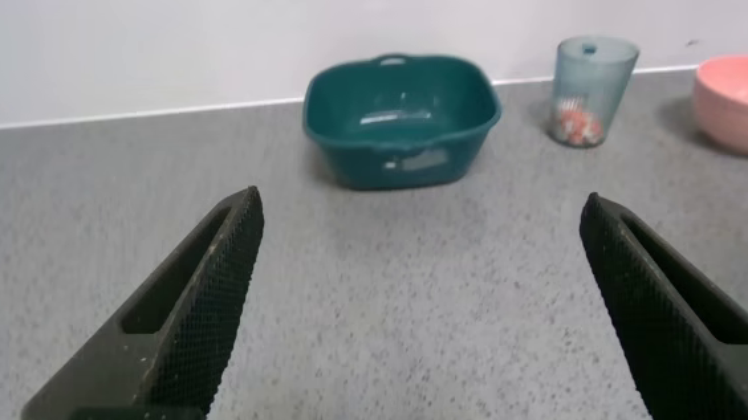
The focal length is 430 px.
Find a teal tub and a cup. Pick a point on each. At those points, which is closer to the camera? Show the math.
Teal tub: at (401, 110), depth ≈ 58.3 cm
Cup: at (581, 84), depth ≈ 46.5 cm
Depths: 46.5 < 58.3
Closer to the camera: cup
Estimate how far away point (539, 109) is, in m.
0.594
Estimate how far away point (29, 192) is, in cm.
53.1
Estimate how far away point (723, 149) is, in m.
0.499
